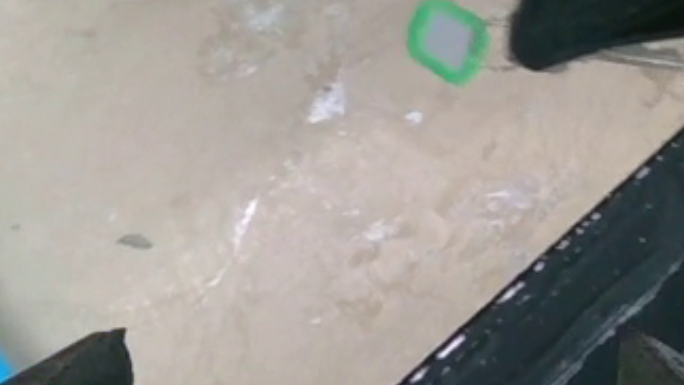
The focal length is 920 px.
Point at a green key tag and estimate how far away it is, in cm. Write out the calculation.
Pixel: (449, 32)
Edges: (413, 20), (483, 60)
Size in the image = √((483 − 413)² + (60 − 20)²) = 81 px
Actual size ≈ 4.4 cm
Depth = focal length × actual size ÷ size in the image = 920 × 4.4 ÷ 81 = 50.0 cm
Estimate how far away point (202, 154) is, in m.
0.411
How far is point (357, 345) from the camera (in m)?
0.458
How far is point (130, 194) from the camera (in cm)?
39.7
